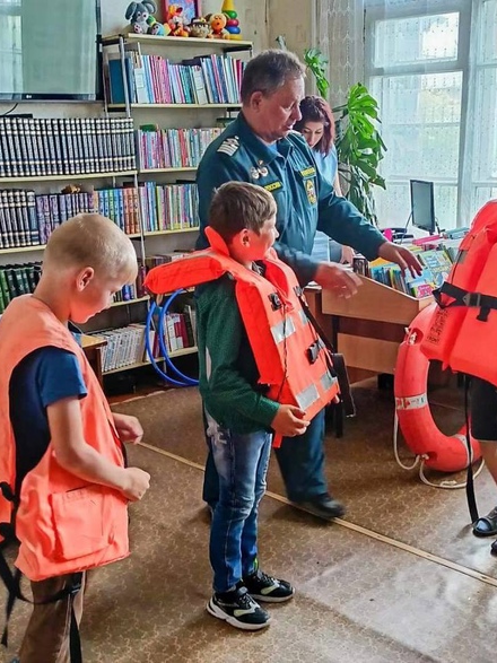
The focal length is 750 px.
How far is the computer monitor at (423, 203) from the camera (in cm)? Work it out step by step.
Opposite edges: (420, 180), (425, 231)
Real span ≈ 30.4 cm
Span in the image = √((425 - 420)² + (231 - 180)²) = 51 px
Distance = focal length · real span / span in the image = 750 · 30.4 / 51 = 447.1 cm
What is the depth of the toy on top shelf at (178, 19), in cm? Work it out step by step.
Opposite edges: (177, 5), (177, 37)
Real span ≈ 19.9 cm
Span in the image = 37 - 5 = 32 px
Distance = focal length · real span / span in the image = 750 · 19.9 / 32 = 466.4 cm
